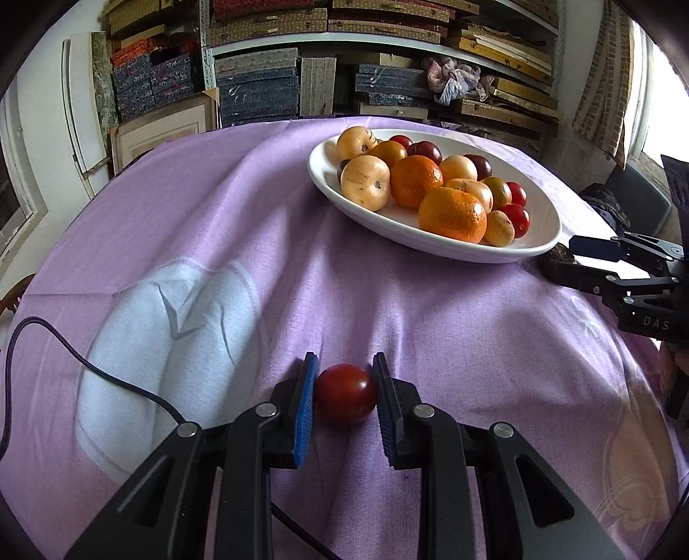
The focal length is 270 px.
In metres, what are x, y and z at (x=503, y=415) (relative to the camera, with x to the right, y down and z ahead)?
(0.086, 0.067, 0.115)

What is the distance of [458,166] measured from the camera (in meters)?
0.209

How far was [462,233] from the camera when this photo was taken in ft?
0.507

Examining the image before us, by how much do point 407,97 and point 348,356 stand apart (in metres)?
1.348

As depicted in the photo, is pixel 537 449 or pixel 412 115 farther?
pixel 412 115

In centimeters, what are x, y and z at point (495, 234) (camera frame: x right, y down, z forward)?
(11.6, -4.6, 17.9)

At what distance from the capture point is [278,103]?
100.1cm

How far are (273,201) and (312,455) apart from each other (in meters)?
0.212

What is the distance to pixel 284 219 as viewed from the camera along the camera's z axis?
192 millimetres

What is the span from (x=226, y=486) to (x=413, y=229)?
15.2 centimetres

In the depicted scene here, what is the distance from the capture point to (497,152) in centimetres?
42.4

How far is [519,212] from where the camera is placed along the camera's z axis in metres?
0.186

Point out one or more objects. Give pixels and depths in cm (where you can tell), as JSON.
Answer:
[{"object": "red tomato", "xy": [346, 393], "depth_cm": 10.3}, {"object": "purple tablecloth", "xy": [241, 216], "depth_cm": 21.5}, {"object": "black cable", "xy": [86, 366]}, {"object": "white plate", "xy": [543, 244]}]

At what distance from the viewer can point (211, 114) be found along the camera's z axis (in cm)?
88.6

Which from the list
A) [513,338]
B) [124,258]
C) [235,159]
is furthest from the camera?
[235,159]

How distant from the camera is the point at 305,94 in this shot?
39.14 inches

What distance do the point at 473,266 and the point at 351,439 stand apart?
0.496 feet

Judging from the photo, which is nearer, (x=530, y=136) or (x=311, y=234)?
(x=311, y=234)
